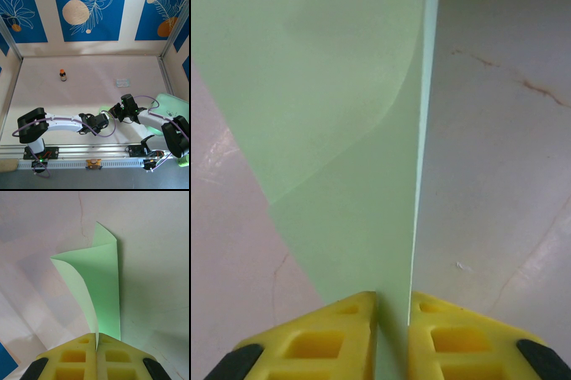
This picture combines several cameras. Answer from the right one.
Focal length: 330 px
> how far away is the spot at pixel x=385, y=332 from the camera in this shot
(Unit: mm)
~84 millimeters
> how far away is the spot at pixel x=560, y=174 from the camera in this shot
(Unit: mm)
~102 millimeters
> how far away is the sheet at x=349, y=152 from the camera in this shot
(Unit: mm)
~108 millimeters
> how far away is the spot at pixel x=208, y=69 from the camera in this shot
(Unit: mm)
~115 millimeters
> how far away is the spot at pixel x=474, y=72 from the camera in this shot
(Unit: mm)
~104 millimeters
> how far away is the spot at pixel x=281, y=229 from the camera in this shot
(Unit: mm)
~114 millimeters
